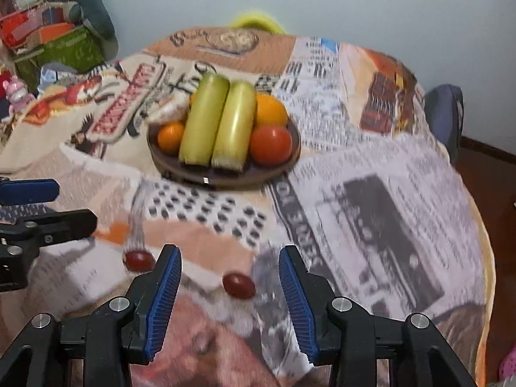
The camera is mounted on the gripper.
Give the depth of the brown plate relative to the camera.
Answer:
28.3 centimetres.
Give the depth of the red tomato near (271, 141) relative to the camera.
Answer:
28.4 centimetres.
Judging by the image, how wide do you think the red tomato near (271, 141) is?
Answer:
4.6 centimetres.
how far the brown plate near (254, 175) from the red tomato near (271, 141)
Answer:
4.1 centimetres.
